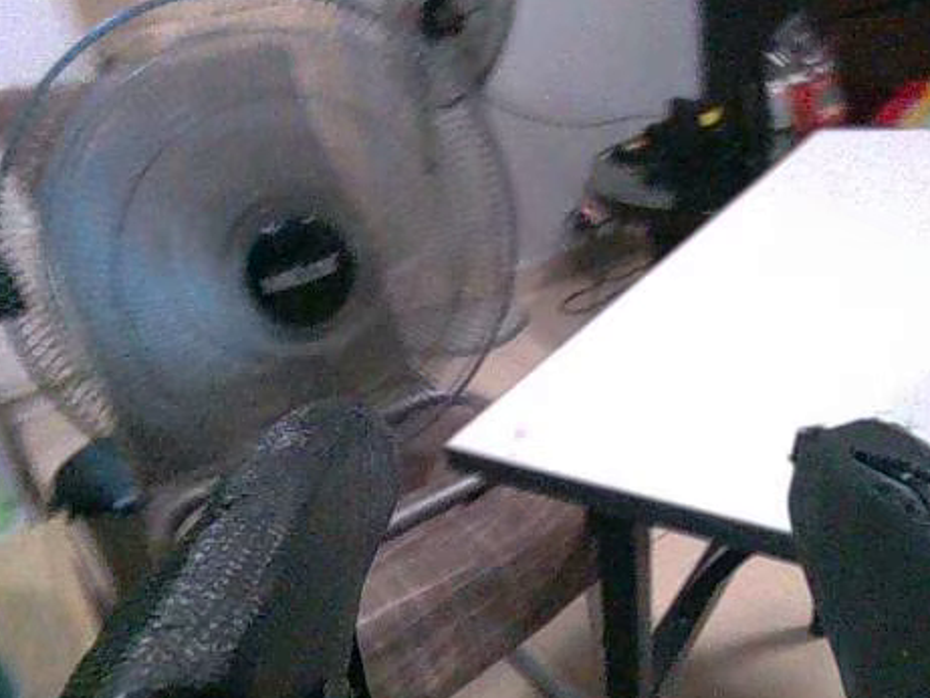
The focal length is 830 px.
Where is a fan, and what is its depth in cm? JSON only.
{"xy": [249, 210], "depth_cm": 65.0}
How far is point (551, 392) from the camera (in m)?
0.455
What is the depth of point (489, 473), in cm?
41.3
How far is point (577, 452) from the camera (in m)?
0.401
